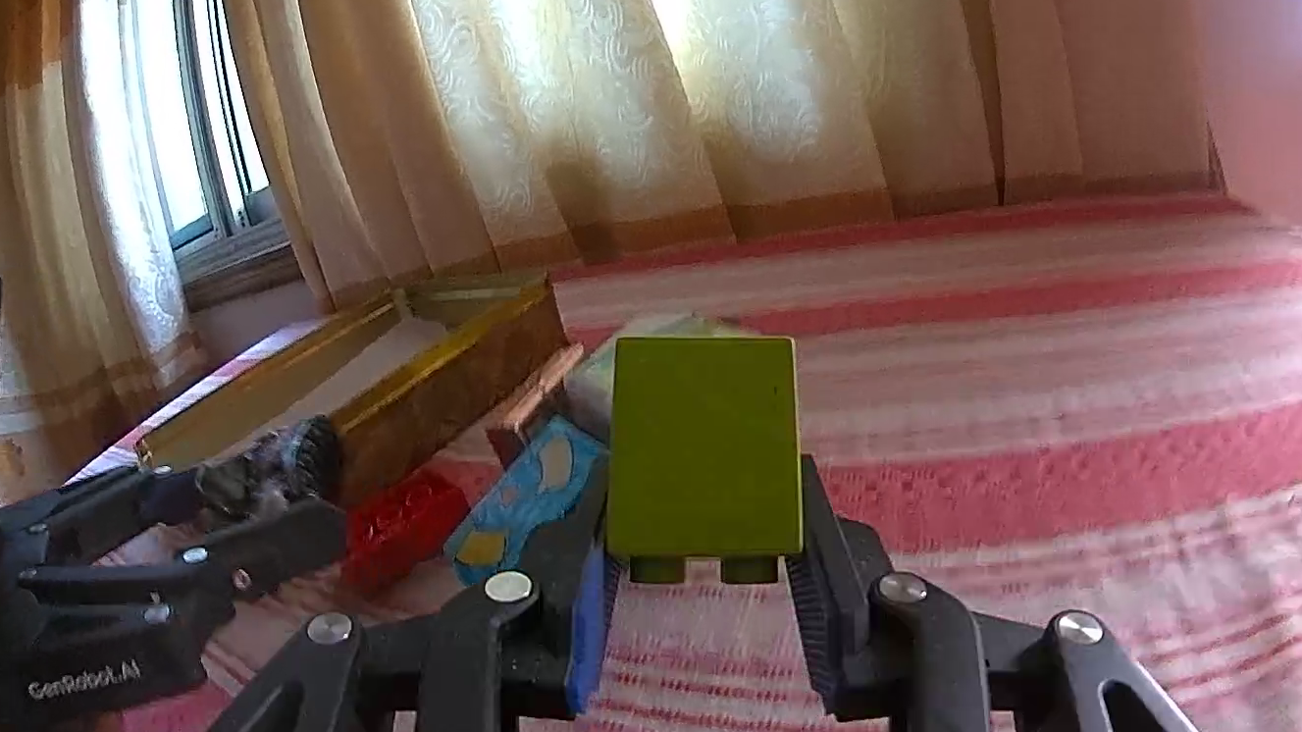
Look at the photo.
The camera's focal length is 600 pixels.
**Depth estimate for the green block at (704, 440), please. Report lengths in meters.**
About 0.096 m.

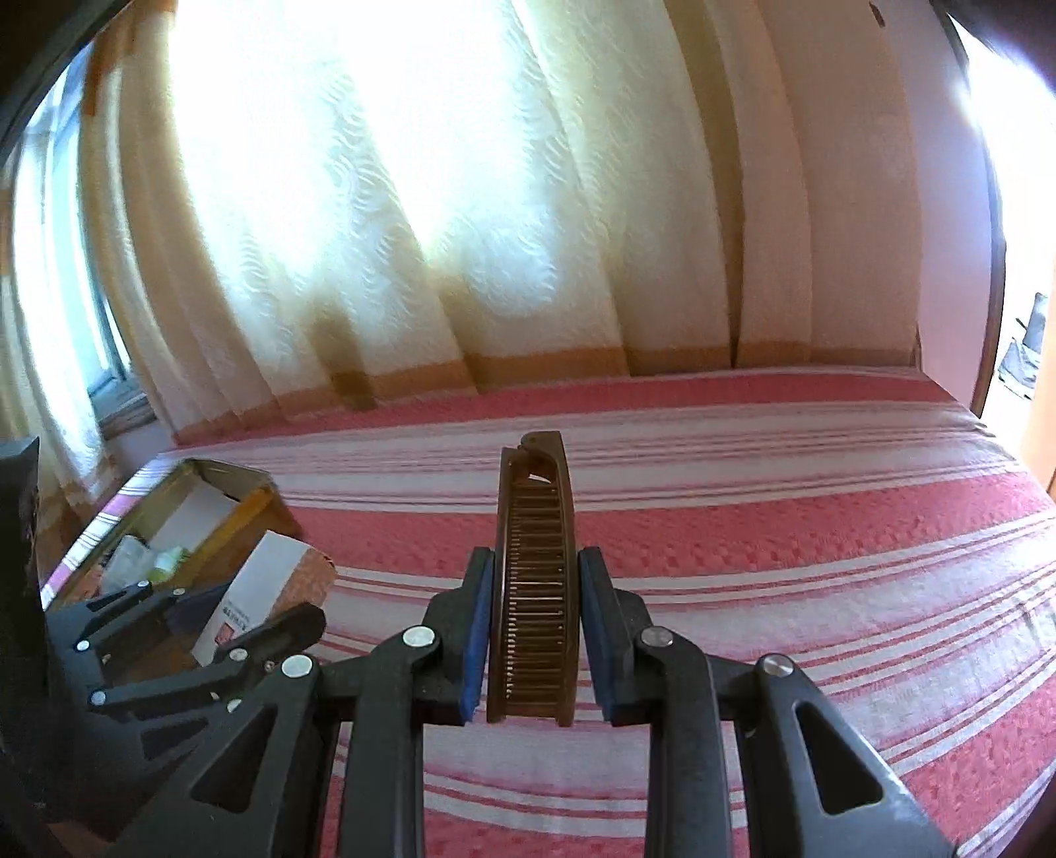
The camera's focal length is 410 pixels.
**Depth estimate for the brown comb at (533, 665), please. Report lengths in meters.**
About 0.099 m.

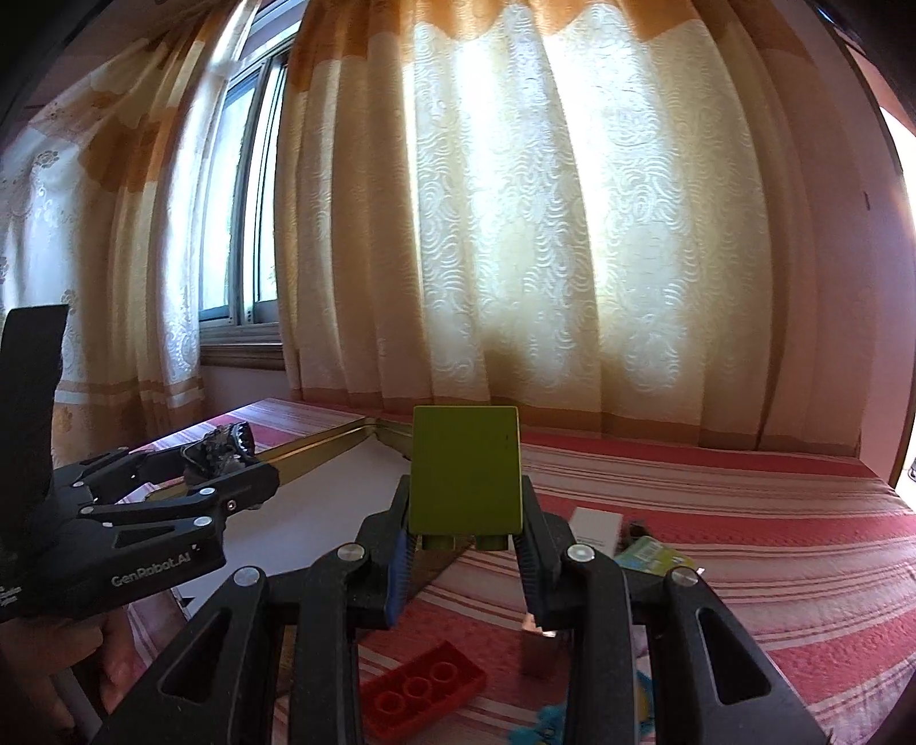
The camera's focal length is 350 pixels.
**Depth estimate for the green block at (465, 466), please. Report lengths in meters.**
About 0.096 m.

